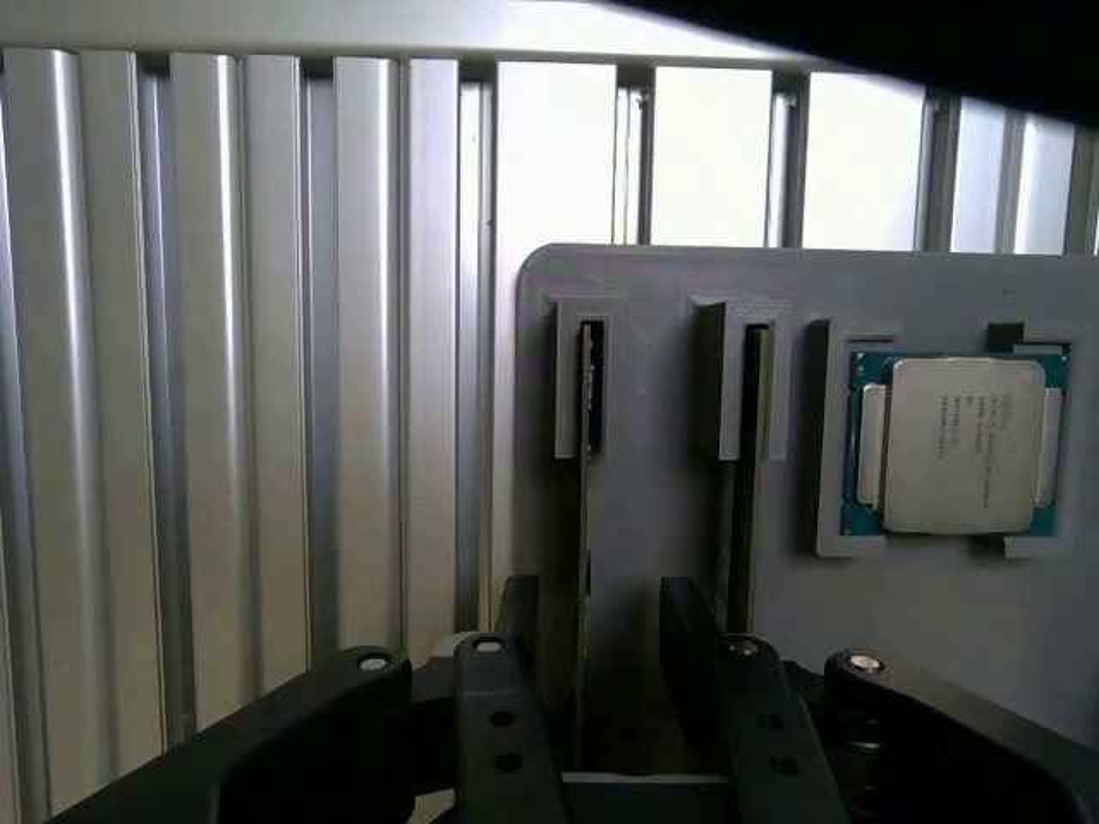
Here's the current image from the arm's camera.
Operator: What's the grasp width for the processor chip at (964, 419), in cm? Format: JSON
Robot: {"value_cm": 4}
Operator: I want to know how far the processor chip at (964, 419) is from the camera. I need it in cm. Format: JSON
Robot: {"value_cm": 16}
